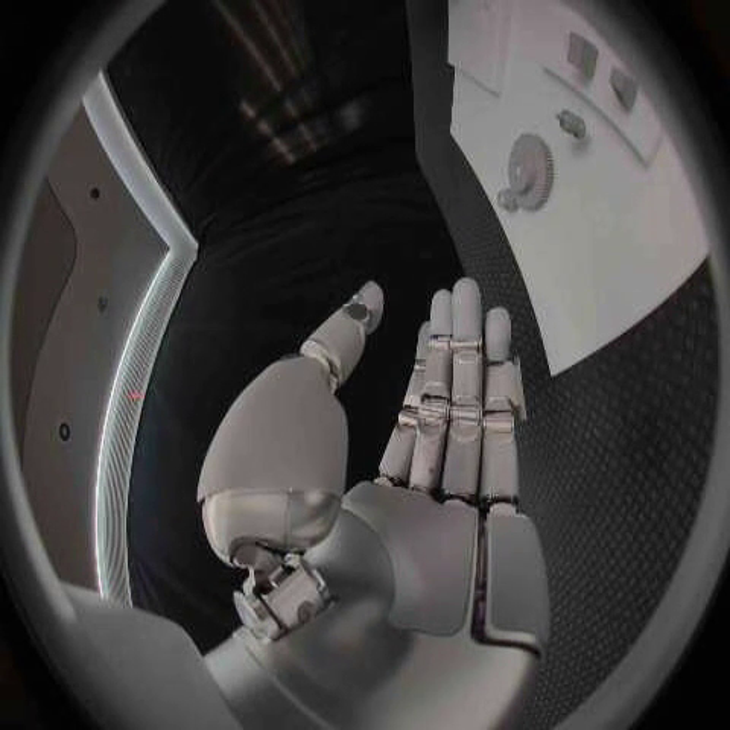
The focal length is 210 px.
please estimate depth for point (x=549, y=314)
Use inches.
5.4 in
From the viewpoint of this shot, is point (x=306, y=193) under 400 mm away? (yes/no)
no
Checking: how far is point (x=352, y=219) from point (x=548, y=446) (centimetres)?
107.1 cm
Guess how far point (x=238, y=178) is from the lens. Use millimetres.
1100 mm
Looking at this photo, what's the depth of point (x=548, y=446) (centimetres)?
14.9 cm
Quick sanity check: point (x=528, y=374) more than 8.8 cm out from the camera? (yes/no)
yes
